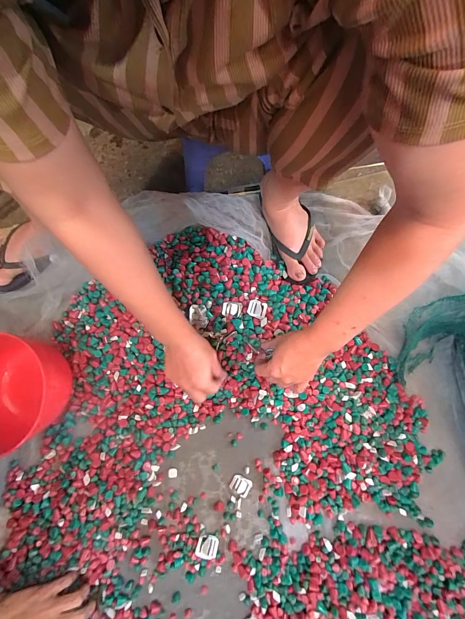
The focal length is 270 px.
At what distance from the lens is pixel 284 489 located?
0.465m

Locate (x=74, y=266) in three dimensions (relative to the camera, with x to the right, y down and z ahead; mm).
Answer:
(-290, -79, 487)

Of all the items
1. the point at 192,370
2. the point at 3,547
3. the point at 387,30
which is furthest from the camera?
the point at 3,547

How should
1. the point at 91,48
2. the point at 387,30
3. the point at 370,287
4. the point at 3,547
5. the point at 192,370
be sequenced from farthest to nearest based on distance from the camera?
the point at 3,547
the point at 192,370
the point at 370,287
the point at 91,48
the point at 387,30

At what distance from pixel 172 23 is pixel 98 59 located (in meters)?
0.076

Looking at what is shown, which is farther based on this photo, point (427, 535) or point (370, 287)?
point (427, 535)

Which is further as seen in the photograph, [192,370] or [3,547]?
[3,547]

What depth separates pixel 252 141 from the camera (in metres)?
0.361

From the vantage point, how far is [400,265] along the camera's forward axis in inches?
10.57

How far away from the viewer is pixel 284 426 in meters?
0.486

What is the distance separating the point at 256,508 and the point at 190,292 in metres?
0.398

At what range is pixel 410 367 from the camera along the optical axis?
1.608ft

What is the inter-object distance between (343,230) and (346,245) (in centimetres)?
3.4

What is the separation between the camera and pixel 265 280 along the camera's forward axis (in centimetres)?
50.4

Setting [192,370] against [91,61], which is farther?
[192,370]

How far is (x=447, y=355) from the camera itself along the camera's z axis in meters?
0.509

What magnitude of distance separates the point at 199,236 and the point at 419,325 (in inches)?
17.26

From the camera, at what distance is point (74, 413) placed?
0.490m

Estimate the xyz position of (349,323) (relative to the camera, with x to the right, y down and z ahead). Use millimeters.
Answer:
(145, 17, 330)

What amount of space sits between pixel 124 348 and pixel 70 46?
0.402m

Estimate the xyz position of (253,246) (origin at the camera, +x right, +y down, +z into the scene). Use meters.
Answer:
(0.040, -0.123, 0.515)

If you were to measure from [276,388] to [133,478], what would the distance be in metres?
0.292

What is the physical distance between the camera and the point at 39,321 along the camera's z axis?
1.671 ft
